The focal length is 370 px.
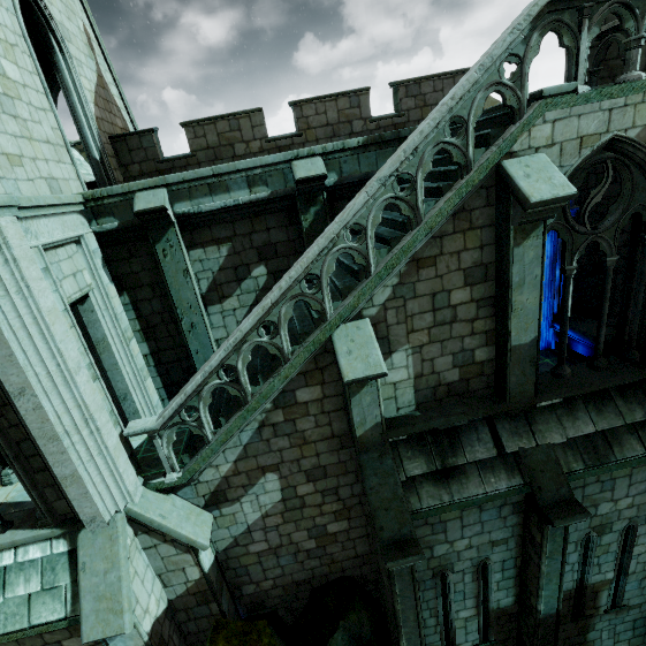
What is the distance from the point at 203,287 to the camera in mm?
8621

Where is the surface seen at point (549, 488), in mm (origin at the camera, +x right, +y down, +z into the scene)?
(4294, 3154, 7118)

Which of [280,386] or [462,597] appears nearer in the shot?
[280,386]

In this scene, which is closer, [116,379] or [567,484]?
[567,484]

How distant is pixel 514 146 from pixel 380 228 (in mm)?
2587

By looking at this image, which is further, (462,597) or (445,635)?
(445,635)

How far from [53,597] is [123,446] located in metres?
2.63

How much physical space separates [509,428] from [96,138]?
12042mm

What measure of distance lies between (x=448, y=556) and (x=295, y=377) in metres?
5.19

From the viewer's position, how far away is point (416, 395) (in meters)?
7.58

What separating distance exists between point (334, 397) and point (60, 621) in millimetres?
6130

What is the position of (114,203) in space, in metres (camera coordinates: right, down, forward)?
(-4.34, -2.48, 7.53)

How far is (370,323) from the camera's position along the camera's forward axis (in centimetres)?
676

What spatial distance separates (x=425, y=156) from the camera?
5.92 metres

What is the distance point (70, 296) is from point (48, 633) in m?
6.17

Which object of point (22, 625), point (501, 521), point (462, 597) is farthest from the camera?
point (462, 597)

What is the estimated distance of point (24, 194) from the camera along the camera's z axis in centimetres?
604

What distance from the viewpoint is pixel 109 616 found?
5.88 metres

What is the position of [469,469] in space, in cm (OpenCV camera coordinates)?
(283, 285, 723)

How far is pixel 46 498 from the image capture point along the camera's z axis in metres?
6.25

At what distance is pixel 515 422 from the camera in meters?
7.54

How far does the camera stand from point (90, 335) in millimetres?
7666

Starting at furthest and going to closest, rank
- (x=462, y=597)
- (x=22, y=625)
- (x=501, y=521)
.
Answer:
(x=462, y=597) > (x=501, y=521) > (x=22, y=625)
